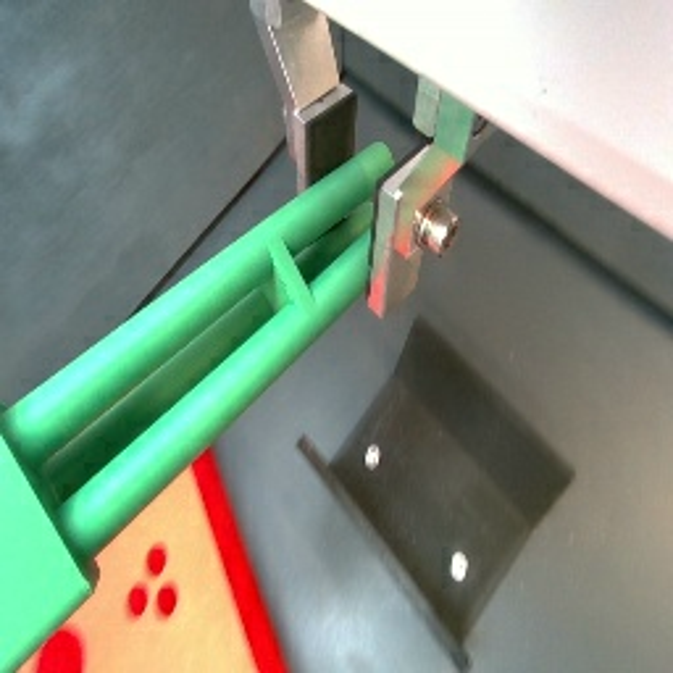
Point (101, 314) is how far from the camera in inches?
14.5 inches.
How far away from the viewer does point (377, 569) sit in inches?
10.9 inches.
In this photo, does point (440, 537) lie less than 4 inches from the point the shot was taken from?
No.
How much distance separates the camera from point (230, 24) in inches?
14.5 inches.
